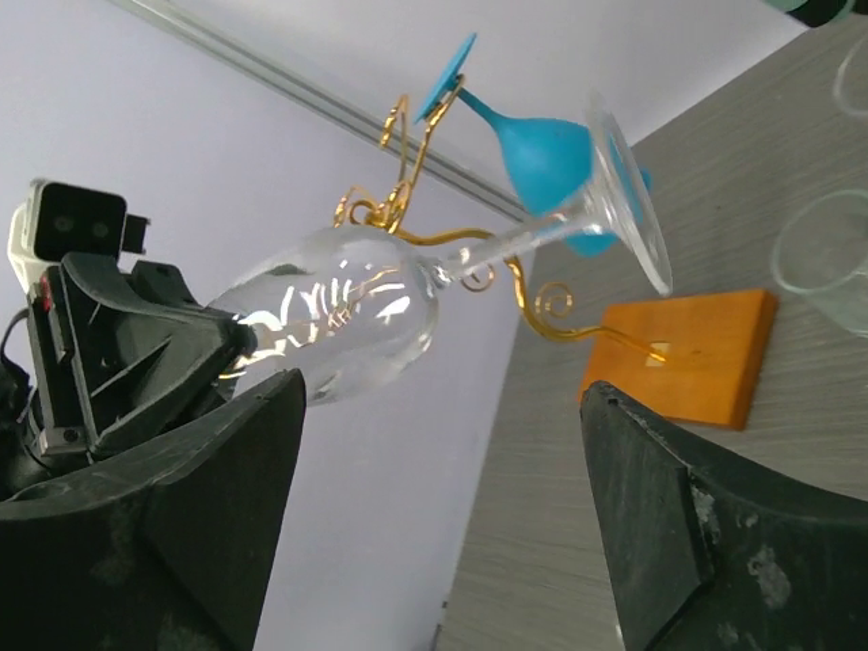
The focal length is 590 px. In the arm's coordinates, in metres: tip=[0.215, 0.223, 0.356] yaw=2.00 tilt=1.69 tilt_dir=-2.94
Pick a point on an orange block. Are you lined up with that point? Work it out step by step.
Orange block: at (708, 331)
Where the gripper would land if lowered straight down: right of the picture
Gap right in the picture ≈ -0.067 m
Gap up in the picture ≈ 0.310 m
Picture right, in the arm's axes = (cos(yaw), sin(yaw)) = (cos(2.00), sin(2.00)) = (-0.416, 0.909)
Picture up, in the arm's axes = (-sin(yaw), cos(yaw)) = (-0.909, -0.416)
Move = gap right × picture right + gap up × picture up = -0.067 × (-0.416, 0.909) + 0.310 × (-0.909, -0.416) = (-0.254, -0.190) m
Goal = tip + move = (0.215, 0.223) + (-0.254, -0.190) = (-0.039, 0.033) m
Distance to move = √((-0.254)² + (-0.190)²) = 0.317 m
Lined up (within 0.02 m)? 0.317 ≥ 0.02, so no
